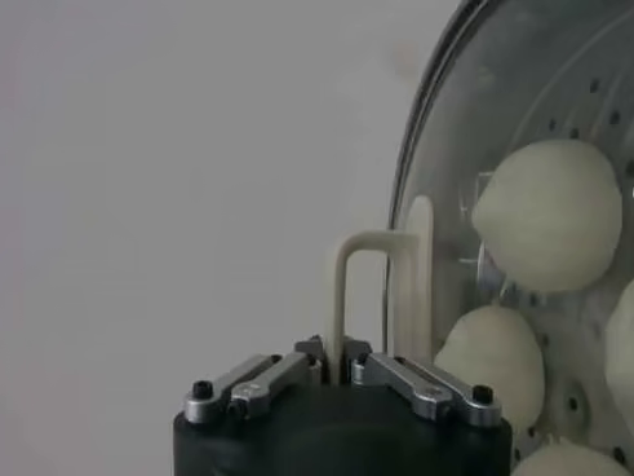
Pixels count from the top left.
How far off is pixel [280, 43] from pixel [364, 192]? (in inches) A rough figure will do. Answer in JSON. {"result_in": 9}
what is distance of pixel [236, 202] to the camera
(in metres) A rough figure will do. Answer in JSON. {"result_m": 0.51}
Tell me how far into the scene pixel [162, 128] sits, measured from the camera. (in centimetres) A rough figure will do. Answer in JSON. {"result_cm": 52}
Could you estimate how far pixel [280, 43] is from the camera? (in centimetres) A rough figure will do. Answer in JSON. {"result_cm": 55}
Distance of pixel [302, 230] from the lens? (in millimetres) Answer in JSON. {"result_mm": 511}
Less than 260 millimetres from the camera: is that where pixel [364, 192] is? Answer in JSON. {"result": false}
